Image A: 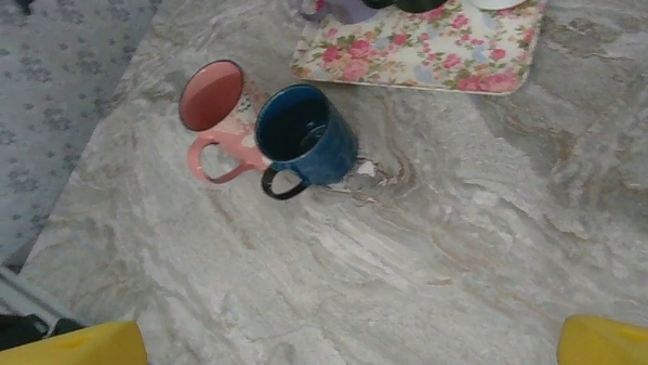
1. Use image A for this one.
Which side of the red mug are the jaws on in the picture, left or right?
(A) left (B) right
B
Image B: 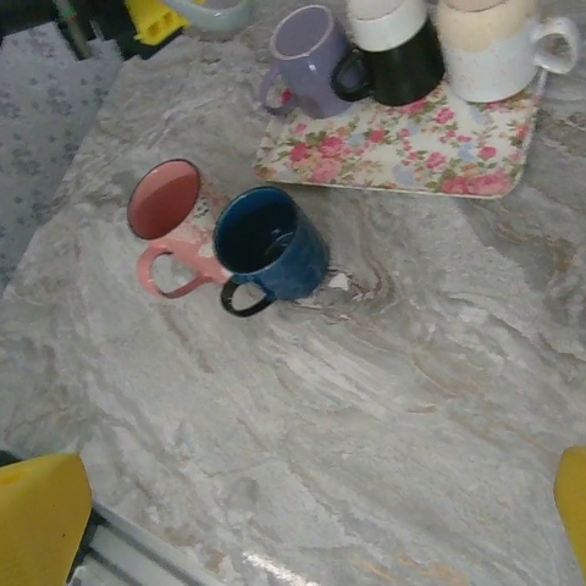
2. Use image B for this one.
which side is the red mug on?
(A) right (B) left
B
